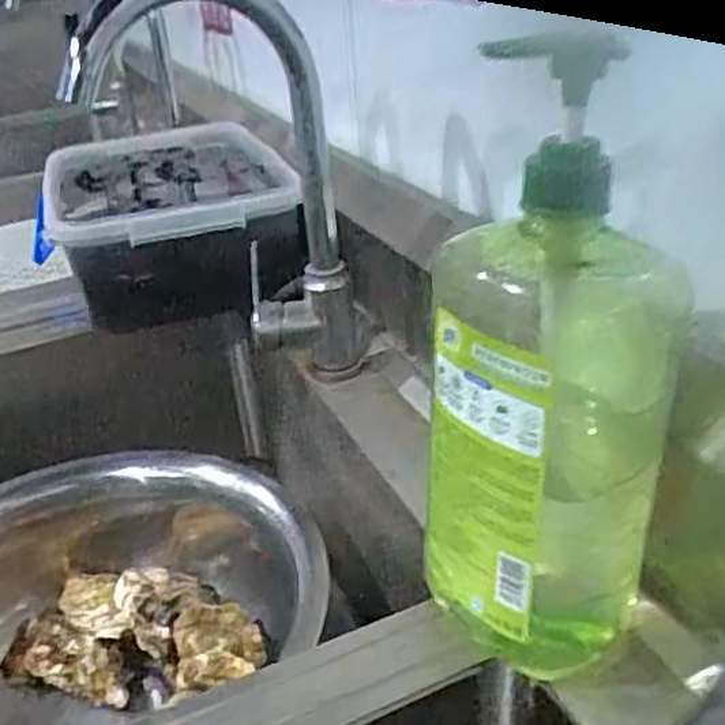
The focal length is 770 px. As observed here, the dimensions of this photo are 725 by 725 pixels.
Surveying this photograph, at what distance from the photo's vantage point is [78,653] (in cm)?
70.1

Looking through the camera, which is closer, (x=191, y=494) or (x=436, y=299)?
(x=436, y=299)

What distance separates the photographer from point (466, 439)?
1.177ft

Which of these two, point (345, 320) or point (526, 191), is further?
point (345, 320)

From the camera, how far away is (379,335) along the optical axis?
0.675 meters

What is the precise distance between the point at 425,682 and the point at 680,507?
0.541 ft

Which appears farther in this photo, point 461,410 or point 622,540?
point 622,540

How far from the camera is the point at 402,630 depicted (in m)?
0.419

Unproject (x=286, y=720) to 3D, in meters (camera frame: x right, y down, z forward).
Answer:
(-0.037, 0.175, 0.374)

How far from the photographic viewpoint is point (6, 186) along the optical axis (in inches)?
49.91

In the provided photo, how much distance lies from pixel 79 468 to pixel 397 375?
349 millimetres

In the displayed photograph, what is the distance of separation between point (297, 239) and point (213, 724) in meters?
0.512

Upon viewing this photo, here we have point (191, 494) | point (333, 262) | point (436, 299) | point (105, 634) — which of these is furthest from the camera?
point (191, 494)

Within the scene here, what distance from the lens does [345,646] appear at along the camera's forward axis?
414mm

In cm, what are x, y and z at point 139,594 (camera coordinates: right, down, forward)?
(-20.8, 21.7, 71.6)

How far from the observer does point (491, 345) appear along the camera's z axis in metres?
0.330

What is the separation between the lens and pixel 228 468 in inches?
29.73

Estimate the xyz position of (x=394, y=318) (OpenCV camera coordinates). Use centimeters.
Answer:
(2.8, -3.8, 66.5)

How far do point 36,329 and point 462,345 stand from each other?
0.627m

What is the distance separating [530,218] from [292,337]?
1.190 feet

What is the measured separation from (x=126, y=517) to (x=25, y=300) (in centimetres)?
27.1

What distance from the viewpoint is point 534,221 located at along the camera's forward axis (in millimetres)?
327

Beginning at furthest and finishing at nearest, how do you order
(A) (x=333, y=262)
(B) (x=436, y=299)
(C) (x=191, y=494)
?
(C) (x=191, y=494), (A) (x=333, y=262), (B) (x=436, y=299)
